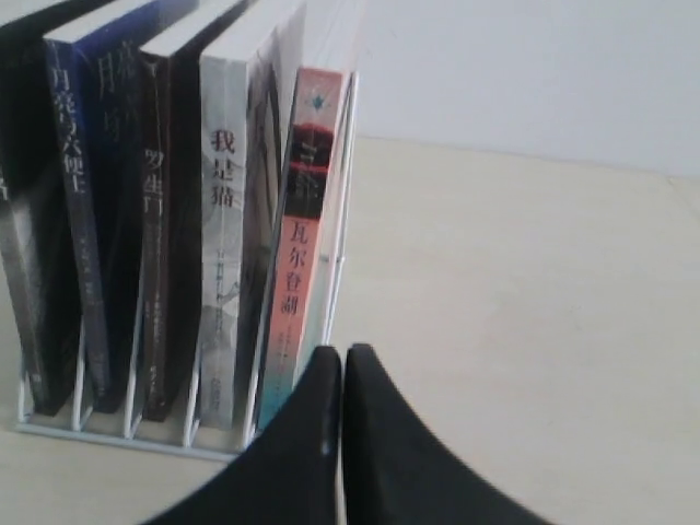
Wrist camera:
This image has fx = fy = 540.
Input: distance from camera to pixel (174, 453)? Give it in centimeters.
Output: 31 cm
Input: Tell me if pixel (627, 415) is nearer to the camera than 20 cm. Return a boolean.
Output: False
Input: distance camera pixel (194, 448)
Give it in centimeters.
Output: 31 cm
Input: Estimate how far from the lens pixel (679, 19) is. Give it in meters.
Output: 0.57 m
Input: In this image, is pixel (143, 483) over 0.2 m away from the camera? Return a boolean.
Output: True
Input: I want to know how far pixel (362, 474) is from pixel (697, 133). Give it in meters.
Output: 0.71 m
